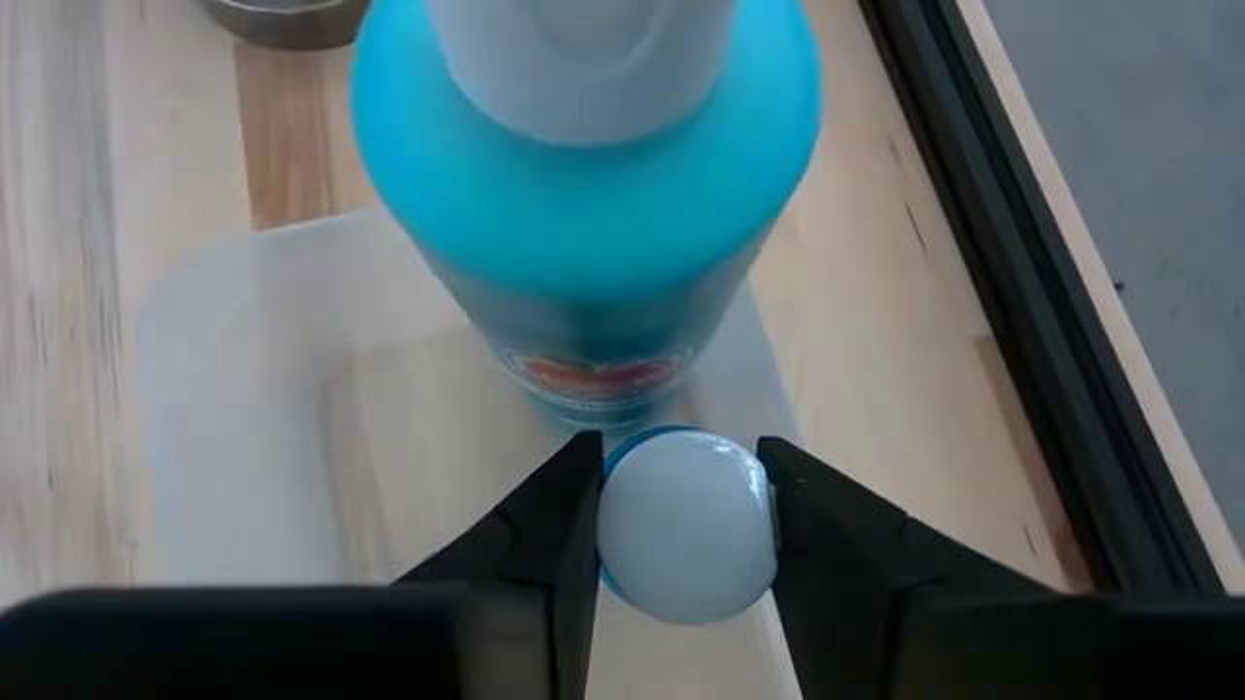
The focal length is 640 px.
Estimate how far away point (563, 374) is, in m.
0.091
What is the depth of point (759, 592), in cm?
8.6
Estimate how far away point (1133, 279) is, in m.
1.111
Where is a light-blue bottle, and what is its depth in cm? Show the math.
Pixel: (590, 242)
Opposite edges: (393, 213), (777, 213)
Size in pixels = 777 - 393 = 384 px
True size: about 3.8 cm
Distance from the camera = focal length * true size / size in pixels = 640 * 3.8 / 384 = 6.3 cm
